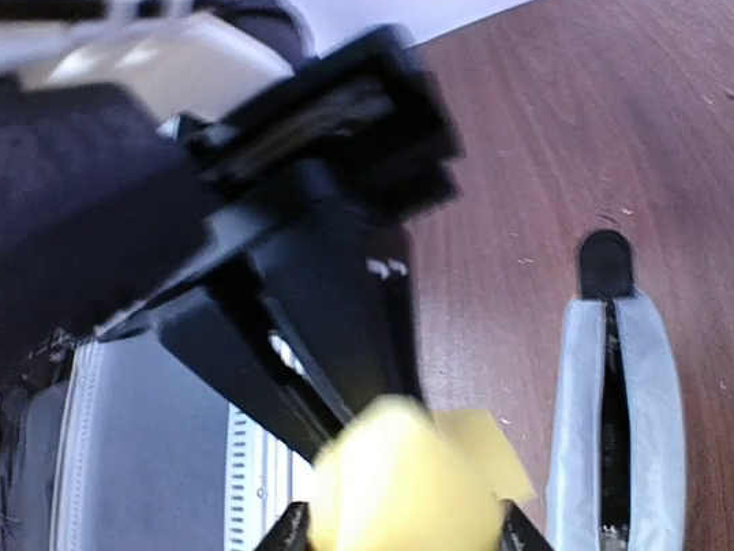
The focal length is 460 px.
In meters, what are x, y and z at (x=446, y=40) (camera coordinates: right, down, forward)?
(0.104, -0.317, 0.562)

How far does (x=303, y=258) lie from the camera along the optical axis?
88 millimetres

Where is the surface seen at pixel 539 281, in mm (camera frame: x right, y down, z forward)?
(137, 5, 352)

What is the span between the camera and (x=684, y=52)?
0.362 meters

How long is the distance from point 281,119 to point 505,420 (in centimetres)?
29.3

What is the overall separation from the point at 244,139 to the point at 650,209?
346mm

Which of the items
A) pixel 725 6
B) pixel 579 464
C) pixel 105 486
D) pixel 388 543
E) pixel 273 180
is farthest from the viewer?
pixel 105 486

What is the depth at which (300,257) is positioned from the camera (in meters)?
0.088

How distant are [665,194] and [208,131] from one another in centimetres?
36.2

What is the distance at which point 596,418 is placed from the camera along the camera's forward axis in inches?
8.10

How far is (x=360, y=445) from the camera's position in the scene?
75mm

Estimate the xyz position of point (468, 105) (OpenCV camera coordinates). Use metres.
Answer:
(0.111, -0.189, 0.483)

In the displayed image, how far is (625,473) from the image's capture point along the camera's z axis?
190mm

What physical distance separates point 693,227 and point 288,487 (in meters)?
0.409

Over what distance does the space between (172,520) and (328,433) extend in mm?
468

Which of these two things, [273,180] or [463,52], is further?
[463,52]

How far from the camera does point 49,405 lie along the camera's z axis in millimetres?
745

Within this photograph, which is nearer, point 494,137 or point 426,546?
point 426,546

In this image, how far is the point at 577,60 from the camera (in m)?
0.430

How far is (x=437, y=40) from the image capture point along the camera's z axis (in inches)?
22.55

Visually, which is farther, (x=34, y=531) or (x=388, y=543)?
(x=34, y=531)

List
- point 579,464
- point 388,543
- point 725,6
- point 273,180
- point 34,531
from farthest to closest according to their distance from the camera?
point 34,531
point 725,6
point 579,464
point 273,180
point 388,543

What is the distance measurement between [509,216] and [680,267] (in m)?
0.156
